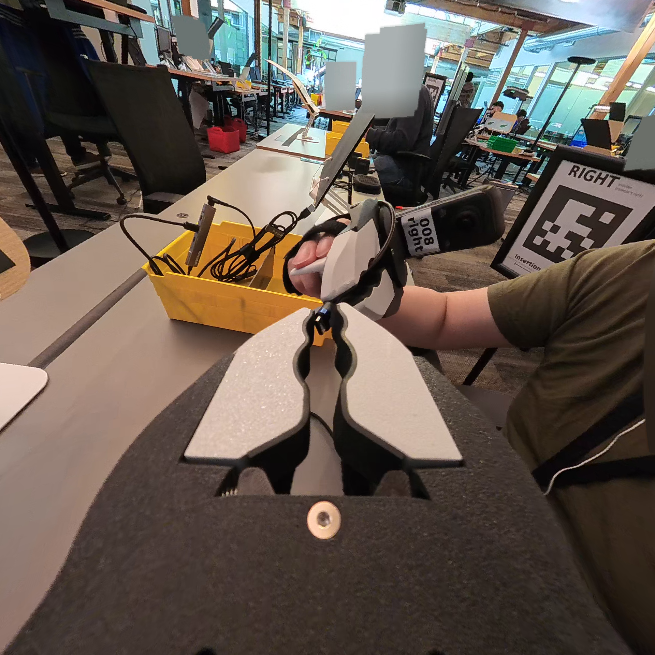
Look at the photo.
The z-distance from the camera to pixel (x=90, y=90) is 215 cm.
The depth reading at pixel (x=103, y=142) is 215 cm.
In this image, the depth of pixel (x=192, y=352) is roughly 42 cm.
